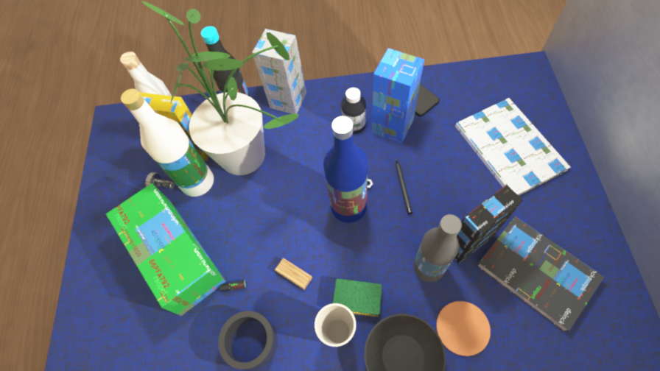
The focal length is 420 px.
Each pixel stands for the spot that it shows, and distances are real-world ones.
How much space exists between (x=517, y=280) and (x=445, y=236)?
0.254m

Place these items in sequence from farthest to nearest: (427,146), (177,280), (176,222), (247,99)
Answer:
(427,146), (247,99), (176,222), (177,280)

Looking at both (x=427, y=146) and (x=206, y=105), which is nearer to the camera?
(x=206, y=105)

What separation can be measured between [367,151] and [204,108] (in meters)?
0.360

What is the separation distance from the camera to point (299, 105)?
39.60 inches

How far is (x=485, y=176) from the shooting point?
2.942 ft

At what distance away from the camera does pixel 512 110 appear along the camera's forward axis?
3.113 ft

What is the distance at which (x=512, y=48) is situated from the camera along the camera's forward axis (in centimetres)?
201.3

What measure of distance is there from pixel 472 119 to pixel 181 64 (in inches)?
24.38

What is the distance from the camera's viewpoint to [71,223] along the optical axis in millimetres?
1768

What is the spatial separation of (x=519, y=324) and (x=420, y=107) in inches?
19.71

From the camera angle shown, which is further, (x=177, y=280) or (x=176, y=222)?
(x=176, y=222)

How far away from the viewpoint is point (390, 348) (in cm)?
75.6

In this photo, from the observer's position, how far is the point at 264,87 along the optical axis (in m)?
0.948

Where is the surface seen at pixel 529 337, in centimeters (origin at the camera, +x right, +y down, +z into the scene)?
(35.7, 27.1, 75.1)

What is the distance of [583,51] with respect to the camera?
87.9 centimetres

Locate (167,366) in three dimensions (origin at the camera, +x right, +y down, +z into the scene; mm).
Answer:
(-298, 333, 773)

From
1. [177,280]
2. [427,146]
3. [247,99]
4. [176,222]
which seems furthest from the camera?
[427,146]

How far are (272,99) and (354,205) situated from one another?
1.153ft

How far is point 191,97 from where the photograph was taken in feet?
3.444

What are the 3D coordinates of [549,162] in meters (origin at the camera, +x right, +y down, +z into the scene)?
(0.460, -0.049, 0.885)

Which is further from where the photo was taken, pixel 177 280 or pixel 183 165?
pixel 183 165

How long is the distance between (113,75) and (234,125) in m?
1.625
